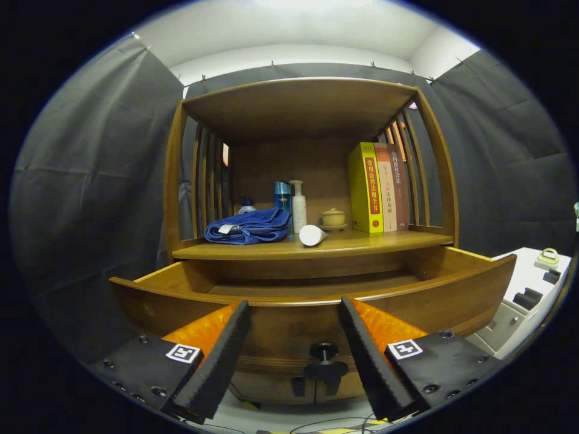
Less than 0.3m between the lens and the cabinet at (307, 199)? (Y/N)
N

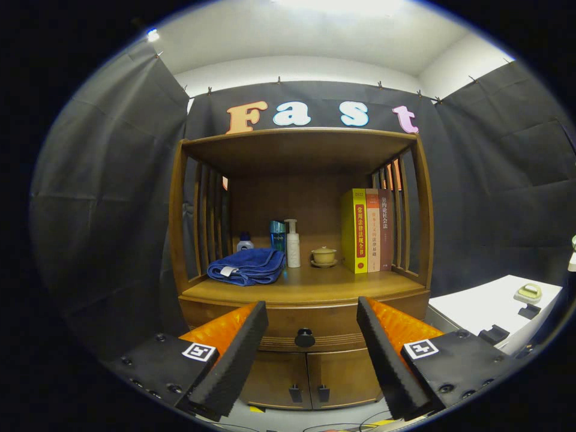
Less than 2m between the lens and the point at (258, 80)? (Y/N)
Y

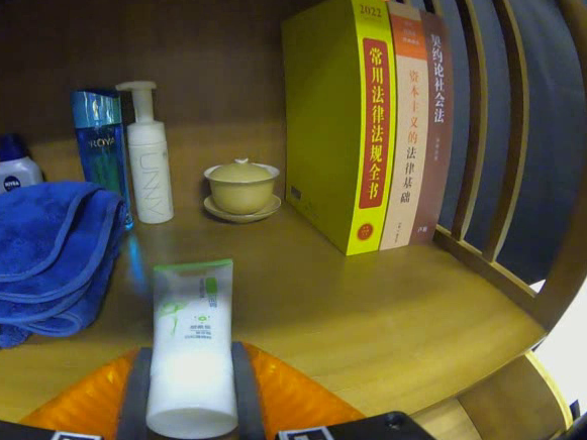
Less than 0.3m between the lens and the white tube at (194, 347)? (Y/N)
Y

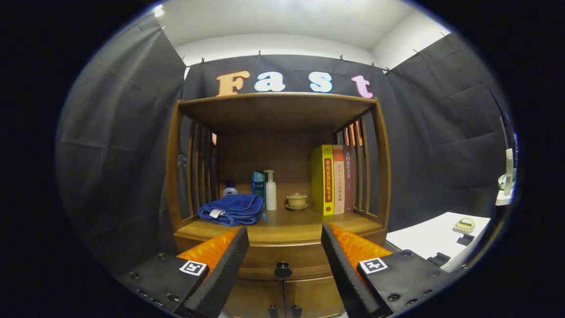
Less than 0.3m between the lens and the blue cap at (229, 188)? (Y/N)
N

